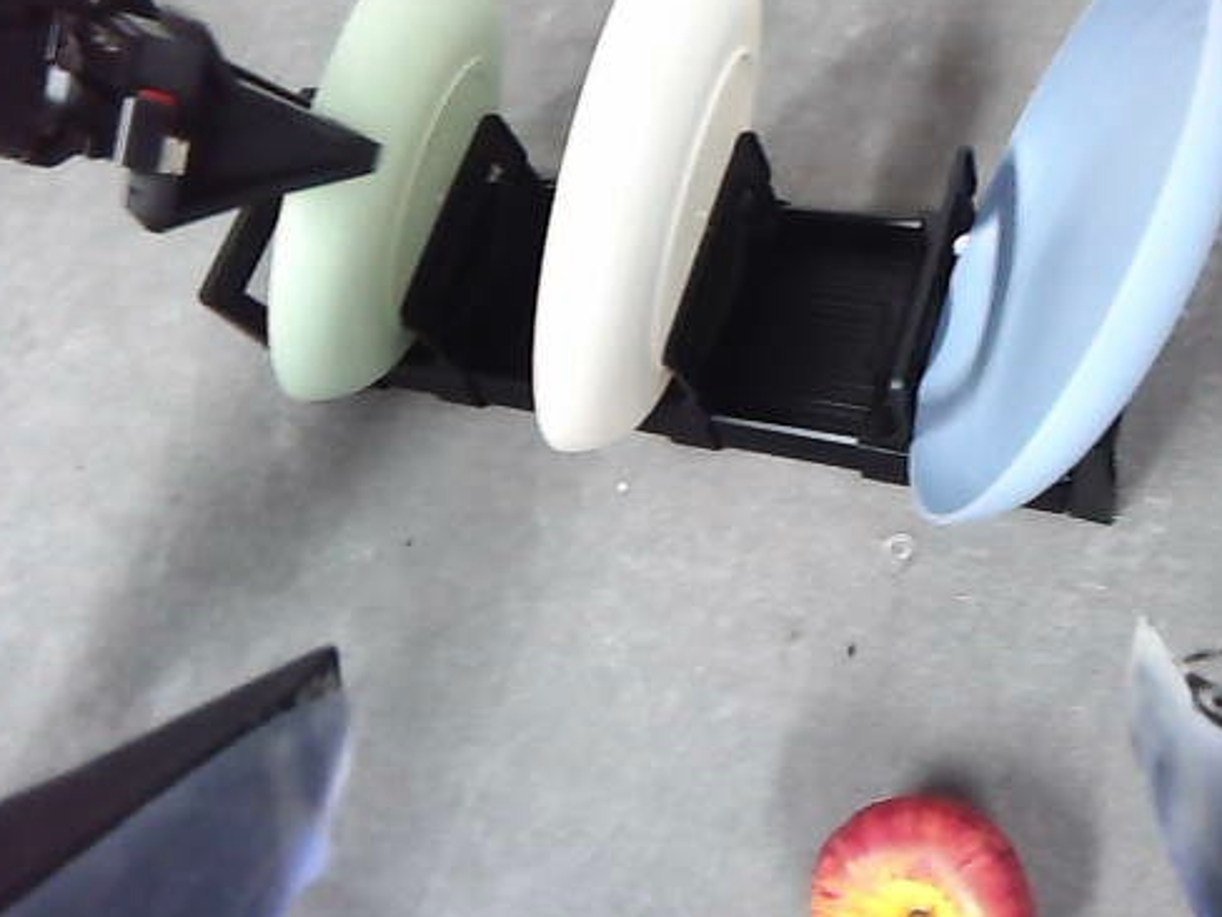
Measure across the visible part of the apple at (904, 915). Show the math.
Real size ≈ 6.6 cm
Edges: (812, 915), (1032, 915)
Size in pixels = 1032 − 812 = 220 px
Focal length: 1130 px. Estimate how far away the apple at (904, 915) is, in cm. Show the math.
Depth = focal length × real size ÷ size in pixels = 1130 × 6.6 ÷ 220 = 33.9 cm
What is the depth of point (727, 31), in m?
0.367
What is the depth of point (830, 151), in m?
0.534
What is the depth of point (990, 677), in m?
0.419
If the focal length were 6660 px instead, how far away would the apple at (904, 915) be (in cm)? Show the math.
Depth = focal length × real size ÷ size in pixels = 6660 × 6.6 ÷ 220 = 199.8 cm
